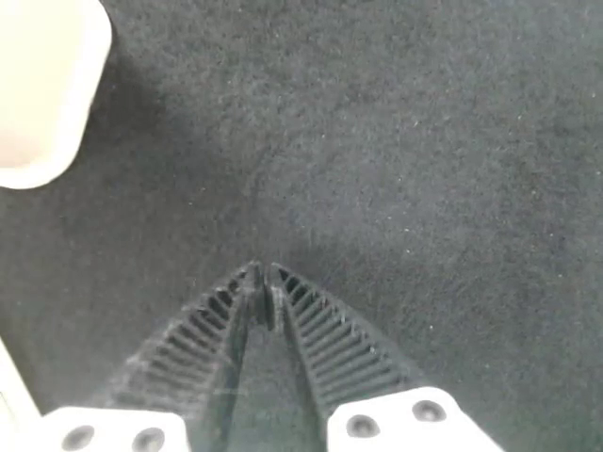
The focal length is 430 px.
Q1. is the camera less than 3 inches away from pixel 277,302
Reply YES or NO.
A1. NO

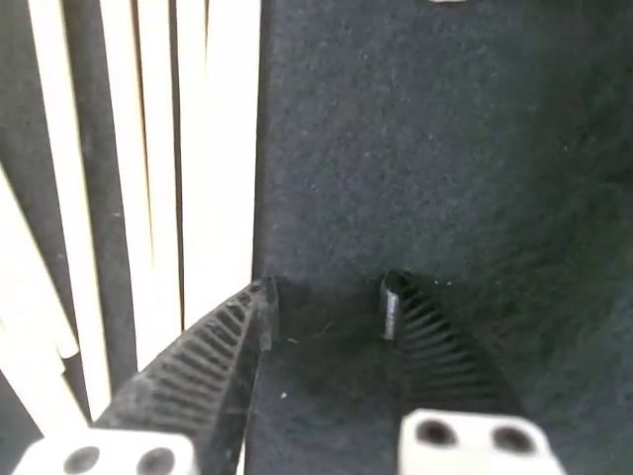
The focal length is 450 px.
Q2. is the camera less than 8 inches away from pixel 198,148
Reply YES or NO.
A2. YES

